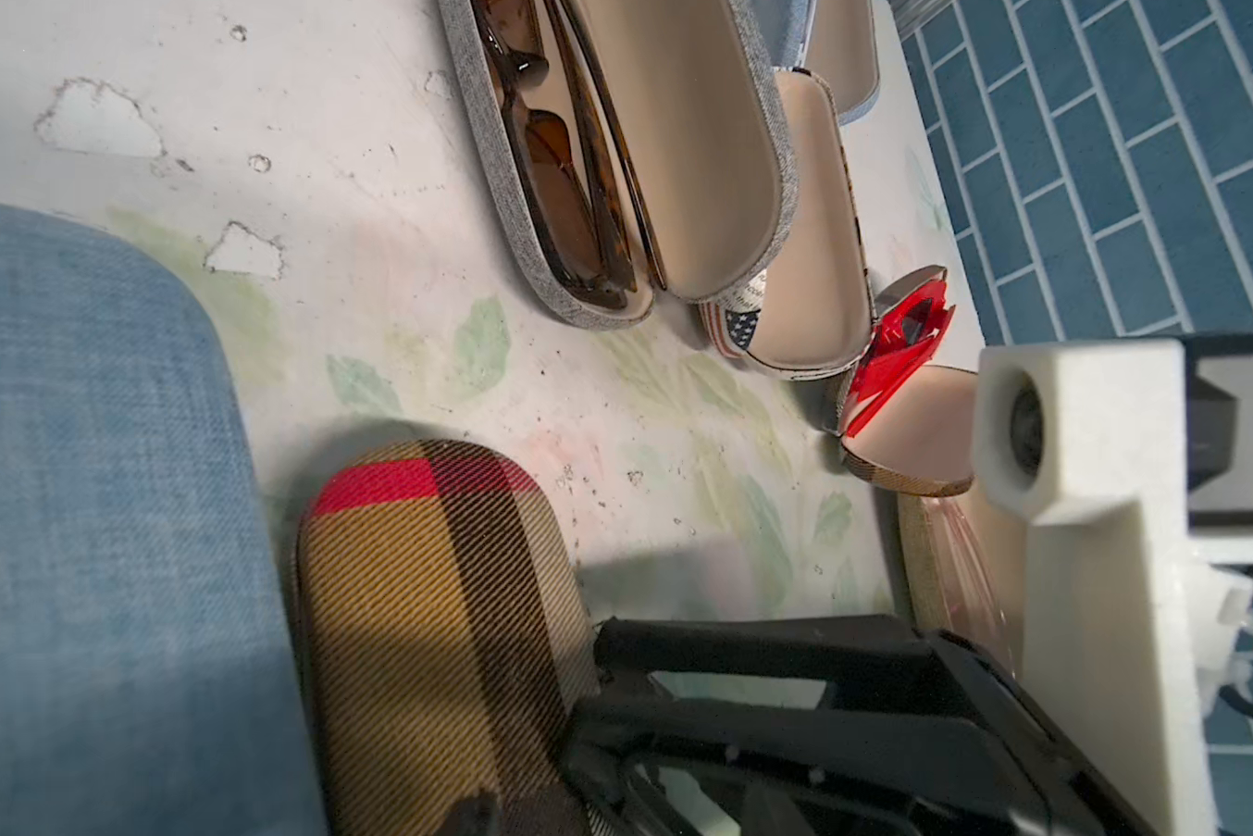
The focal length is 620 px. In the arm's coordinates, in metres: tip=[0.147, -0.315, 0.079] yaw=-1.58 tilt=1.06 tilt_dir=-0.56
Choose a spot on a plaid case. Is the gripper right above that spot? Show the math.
Plaid case: pixel (449, 660)
Spot straight below the gripper: (494, 776)
Gap right in the image ≈ -0.011 m
Gap up in the image ≈ 0.019 m
Image right, in the arm's axes = (cos(yaw), sin(yaw)) = (cos(-1.58), sin(-1.58)) = (-0.009, -1.000)
Image up, in the arm's axes = (-sin(yaw), cos(yaw)) = (1.000, -0.009)
Move = gap right × image right + gap up × image up = -0.011 × (-0.009, -1.000) + 0.019 × (1.000, -0.009) = (0.019, 0.011) m
Goal = tip + move = (0.147, -0.315) + (0.019, 0.011) = (0.166, -0.304) m
Distance to move = √(0.019² + 0.011²) = 0.022 m
Lined up (within 0.02 m)? 0.022 ≥ 0.02, so no
